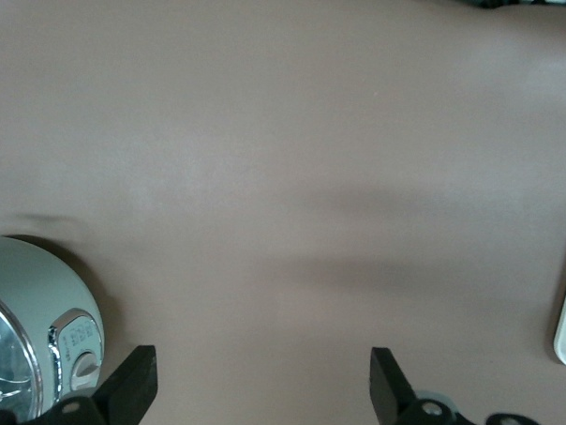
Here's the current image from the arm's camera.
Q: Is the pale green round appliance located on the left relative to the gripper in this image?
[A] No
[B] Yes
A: B
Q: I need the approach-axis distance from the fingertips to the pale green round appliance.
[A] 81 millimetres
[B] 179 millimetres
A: B
